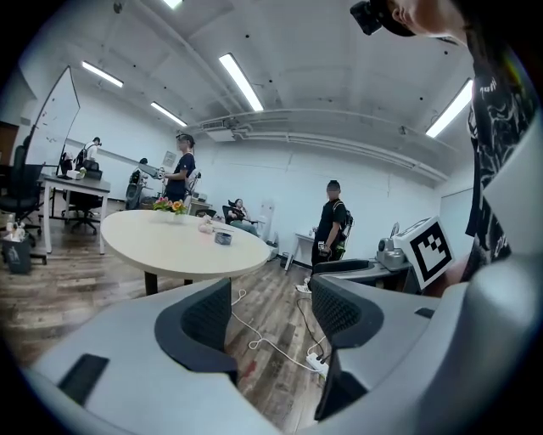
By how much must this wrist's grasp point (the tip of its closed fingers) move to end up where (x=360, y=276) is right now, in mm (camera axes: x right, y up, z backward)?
(100, -19, -19)

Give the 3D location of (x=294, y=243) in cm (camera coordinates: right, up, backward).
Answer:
(52.8, -57.9, -277.4)

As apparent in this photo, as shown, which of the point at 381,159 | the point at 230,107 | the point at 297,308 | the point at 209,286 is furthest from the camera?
the point at 230,107

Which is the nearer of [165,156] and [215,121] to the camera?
[215,121]

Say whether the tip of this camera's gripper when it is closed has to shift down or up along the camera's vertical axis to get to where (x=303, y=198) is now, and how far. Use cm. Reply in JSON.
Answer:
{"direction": "up", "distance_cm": 50.9}

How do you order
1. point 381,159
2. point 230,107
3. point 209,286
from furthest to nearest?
point 230,107 > point 381,159 > point 209,286

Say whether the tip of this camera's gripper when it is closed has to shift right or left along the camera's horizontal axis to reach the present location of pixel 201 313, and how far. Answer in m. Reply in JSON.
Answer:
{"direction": "left", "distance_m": 0.045}

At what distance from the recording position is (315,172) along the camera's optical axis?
2.999 metres

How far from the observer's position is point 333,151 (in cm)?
290.5

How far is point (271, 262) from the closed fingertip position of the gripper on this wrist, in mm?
2701

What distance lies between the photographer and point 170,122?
3.314 m

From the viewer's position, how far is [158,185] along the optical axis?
3.768 meters

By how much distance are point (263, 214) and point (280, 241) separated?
2.583 ft

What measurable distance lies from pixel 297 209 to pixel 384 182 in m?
2.272

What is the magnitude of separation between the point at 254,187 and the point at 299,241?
1867 millimetres

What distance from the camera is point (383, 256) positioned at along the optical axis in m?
0.161

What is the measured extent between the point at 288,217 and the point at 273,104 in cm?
292.1

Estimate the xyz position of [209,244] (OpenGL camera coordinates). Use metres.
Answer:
(-0.307, -0.137, -0.607)

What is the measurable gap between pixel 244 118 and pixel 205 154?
7.057 feet

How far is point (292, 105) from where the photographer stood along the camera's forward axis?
258.5 cm

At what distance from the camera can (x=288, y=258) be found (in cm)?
246.6

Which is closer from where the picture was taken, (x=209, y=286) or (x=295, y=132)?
(x=209, y=286)

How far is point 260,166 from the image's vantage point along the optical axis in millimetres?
3520

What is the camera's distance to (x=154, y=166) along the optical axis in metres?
3.503

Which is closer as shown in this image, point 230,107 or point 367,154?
point 367,154

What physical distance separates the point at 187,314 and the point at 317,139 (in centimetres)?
329.5

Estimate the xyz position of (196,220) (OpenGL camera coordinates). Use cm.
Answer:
(-63.9, -2.8, -101.5)
